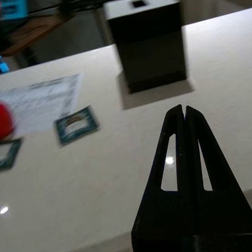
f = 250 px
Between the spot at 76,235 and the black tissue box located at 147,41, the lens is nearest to the spot at 76,235.
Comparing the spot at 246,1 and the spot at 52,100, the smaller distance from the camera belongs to the spot at 52,100.
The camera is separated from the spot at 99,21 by 201.5 centimeters.
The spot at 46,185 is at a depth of 35.9 centimeters.
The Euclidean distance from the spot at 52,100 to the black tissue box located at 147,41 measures 24.2 centimeters.
